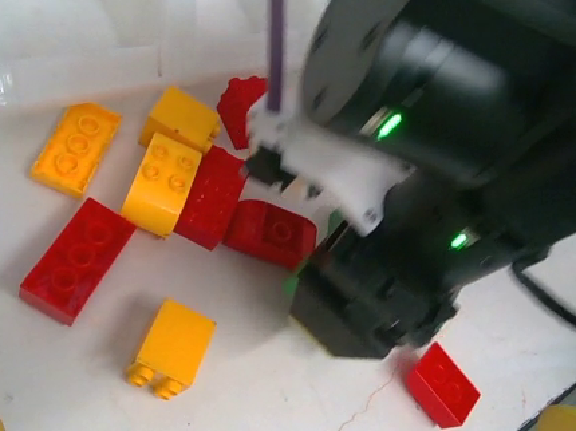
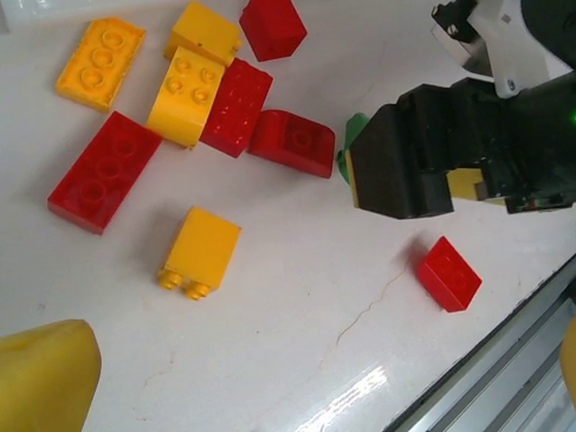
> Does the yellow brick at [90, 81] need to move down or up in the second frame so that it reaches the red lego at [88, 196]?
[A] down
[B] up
A
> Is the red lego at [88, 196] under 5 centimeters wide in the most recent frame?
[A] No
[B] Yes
B
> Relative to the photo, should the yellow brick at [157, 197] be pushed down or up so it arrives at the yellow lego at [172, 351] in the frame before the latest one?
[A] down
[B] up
A
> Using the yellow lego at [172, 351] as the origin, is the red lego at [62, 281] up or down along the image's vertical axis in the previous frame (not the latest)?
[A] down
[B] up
B
